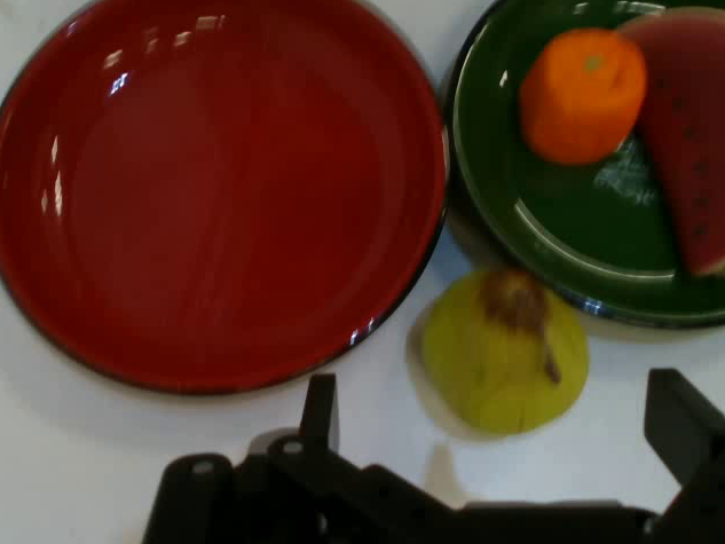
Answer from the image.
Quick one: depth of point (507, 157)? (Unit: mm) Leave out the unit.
401

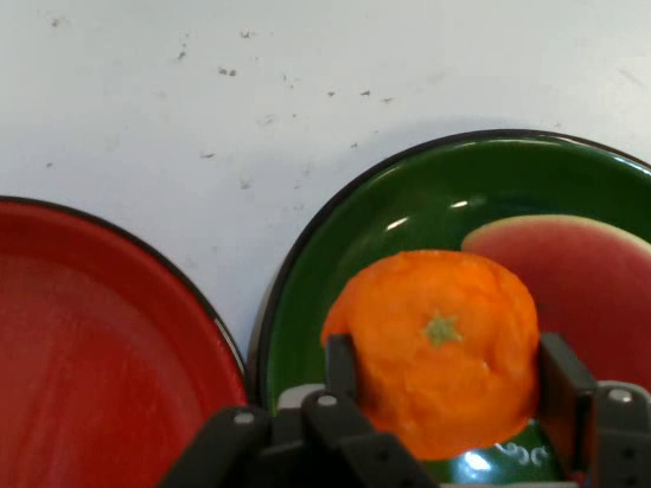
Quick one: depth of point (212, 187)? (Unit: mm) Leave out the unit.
349

